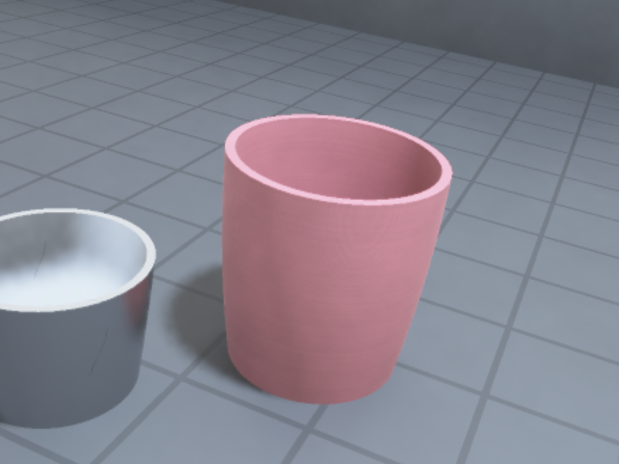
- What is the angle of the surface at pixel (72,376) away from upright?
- 6°
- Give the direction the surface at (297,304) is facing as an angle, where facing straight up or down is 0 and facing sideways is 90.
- 86°
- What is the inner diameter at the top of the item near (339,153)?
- 81mm
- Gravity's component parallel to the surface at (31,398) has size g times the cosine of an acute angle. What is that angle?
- 6°
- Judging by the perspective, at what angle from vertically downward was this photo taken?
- 62°
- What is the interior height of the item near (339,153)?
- 87mm
